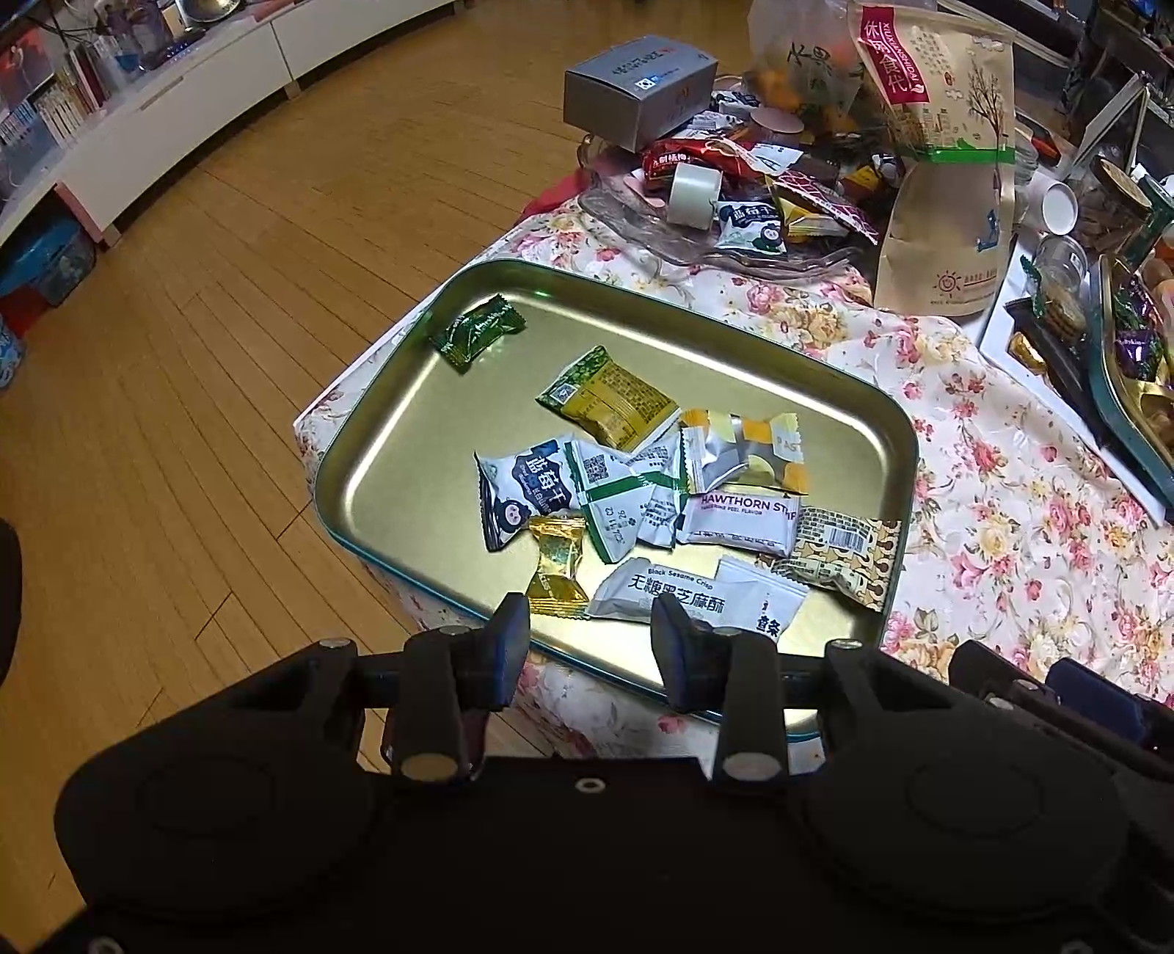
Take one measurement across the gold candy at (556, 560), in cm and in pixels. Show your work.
Actual span ~ 4.9 cm
Endpoints: (556, 516), (556, 616)
Apparent span = 616 - 516 = 100 px
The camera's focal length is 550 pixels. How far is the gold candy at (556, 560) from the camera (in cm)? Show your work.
Depth = focal length * actual span / apparent span = 550 * 4.9 / 100 = 26.9 cm
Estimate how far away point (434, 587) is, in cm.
27.2
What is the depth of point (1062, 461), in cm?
28.5
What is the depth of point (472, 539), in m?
0.28
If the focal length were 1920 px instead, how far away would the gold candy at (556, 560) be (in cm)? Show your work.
Depth = focal length * actual span / apparent span = 1920 * 4.9 / 100 = 94.1 cm
